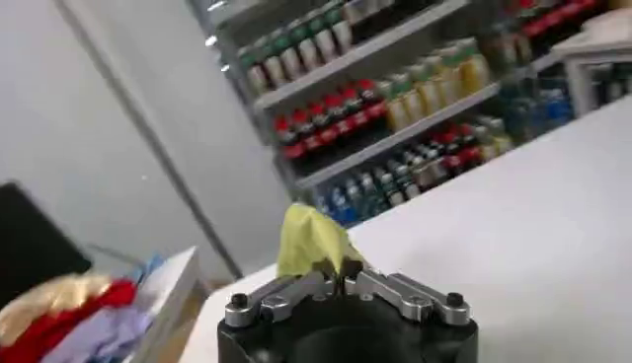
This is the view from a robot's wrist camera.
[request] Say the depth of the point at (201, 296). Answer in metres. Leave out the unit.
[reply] 0.943
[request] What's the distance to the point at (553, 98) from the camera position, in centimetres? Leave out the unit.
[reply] 131.1
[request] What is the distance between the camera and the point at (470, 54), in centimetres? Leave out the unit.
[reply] 125.9
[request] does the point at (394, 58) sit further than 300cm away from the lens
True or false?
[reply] false
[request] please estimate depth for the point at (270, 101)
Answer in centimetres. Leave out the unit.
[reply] 123.9
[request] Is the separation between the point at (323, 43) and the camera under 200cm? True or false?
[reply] true
